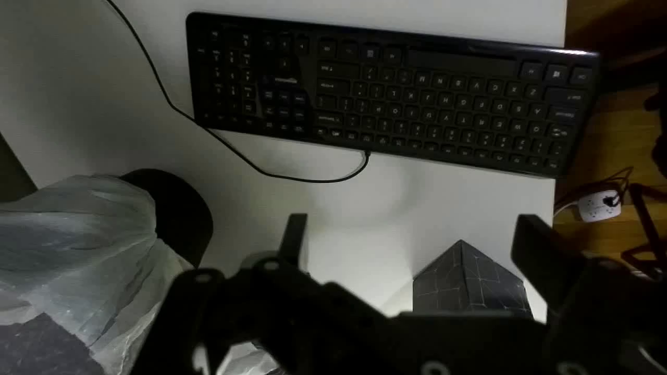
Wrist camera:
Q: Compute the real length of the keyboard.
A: 17.9 inches.
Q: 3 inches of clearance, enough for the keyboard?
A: No.
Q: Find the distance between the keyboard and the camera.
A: 17.0 inches.
